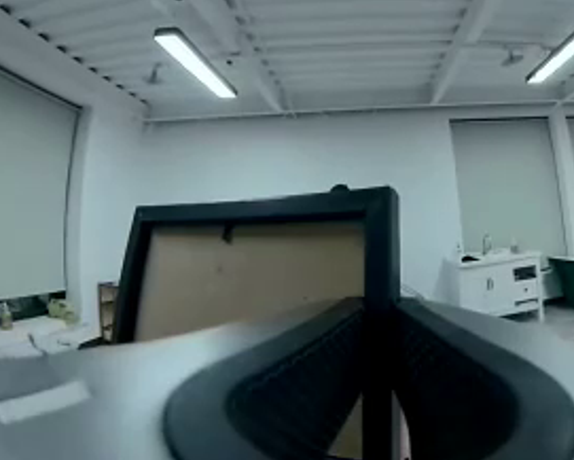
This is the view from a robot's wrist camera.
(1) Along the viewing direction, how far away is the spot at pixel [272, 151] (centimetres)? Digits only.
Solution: 410.1
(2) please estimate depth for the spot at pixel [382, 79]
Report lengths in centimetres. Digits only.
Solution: 319.9
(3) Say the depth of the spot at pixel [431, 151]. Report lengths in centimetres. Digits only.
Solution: 363.2
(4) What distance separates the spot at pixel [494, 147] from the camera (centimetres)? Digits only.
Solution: 351.0
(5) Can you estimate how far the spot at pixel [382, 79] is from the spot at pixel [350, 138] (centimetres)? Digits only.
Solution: 88.7
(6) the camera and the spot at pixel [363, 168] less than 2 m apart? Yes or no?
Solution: No.
